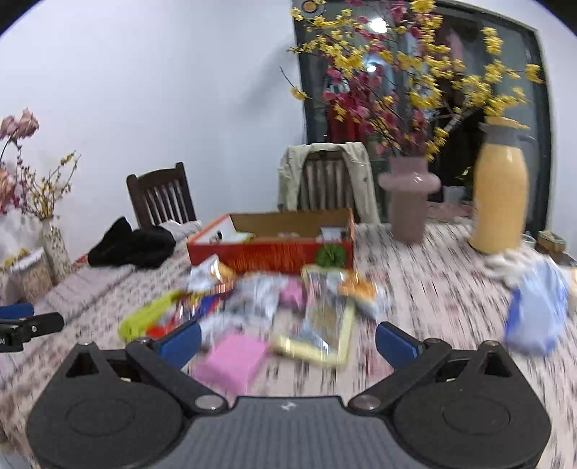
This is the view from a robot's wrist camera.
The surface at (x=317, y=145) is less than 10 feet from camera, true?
yes
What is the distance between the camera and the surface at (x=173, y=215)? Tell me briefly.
It's roughly 4.1 feet from the lens.
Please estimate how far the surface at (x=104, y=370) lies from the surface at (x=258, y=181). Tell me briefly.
Straight line: 6.7 feet.
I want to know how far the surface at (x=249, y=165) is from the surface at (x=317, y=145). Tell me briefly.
~2.5 feet
